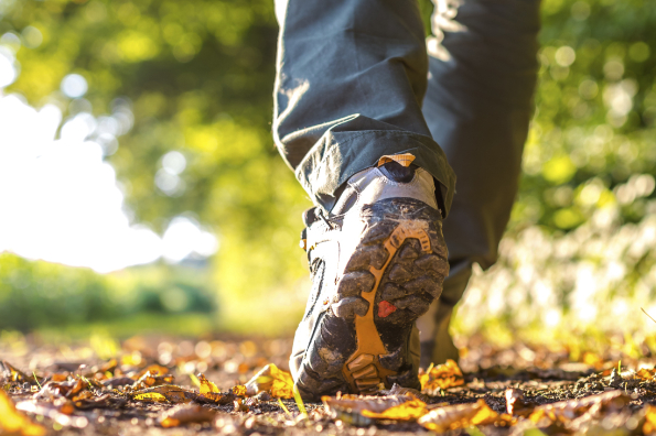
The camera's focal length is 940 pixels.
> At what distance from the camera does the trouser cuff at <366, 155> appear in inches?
30.7
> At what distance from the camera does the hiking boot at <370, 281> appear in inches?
30.4
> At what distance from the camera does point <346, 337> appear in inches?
31.0
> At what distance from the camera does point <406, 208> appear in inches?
30.1
